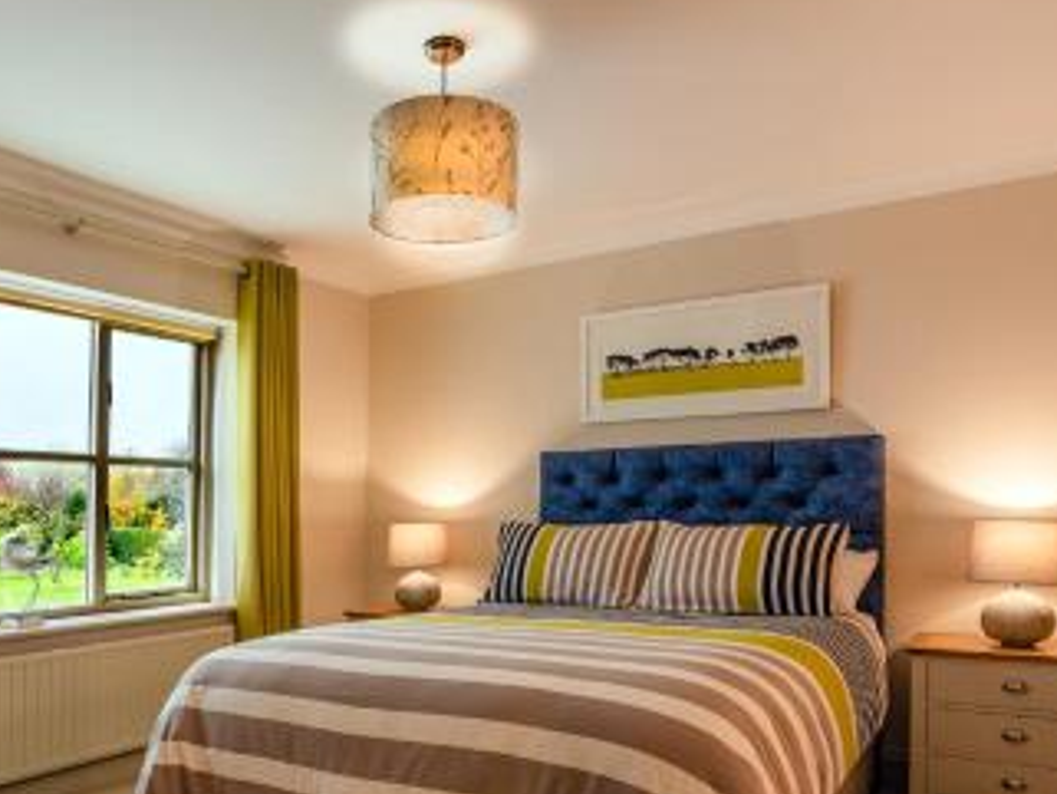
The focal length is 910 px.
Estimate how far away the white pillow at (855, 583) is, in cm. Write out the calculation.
Opposite edges: (857, 549), (848, 613)
True span ≈ 23.3 cm
Span in pixels = √((857 − 848)² + (613 − 549)²) = 65 px
Depth = focal length × true span / span in pixels = 910 × 23.3 / 65 = 326.2 cm
